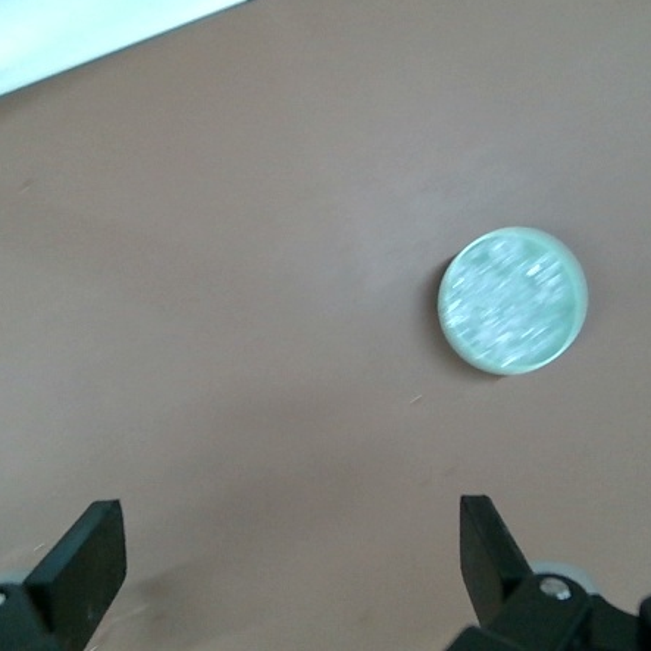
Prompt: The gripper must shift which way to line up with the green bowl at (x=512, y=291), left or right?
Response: right

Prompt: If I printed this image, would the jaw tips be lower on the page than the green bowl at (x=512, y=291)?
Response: yes

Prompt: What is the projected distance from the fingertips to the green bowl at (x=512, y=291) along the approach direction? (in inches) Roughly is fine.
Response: about 15 in

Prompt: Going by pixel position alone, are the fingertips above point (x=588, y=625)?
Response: yes

